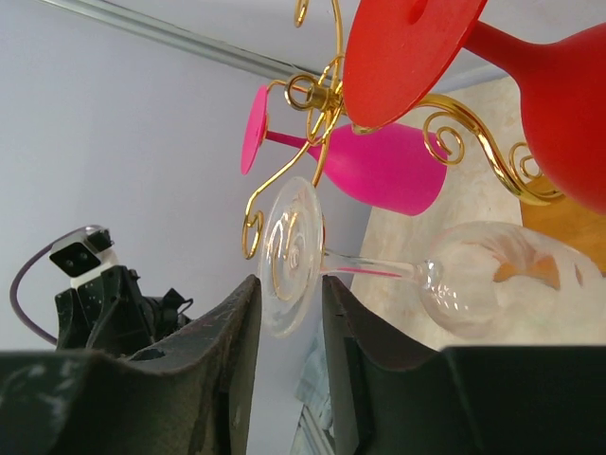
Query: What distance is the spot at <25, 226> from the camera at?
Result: about 27.2 inches
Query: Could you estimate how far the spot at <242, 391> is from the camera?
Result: about 3.5 inches
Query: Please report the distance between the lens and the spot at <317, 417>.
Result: about 30.0 inches
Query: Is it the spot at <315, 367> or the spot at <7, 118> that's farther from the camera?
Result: the spot at <315, 367>
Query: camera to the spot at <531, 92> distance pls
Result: about 5.3 inches
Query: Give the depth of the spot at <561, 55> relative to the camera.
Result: about 5.1 inches
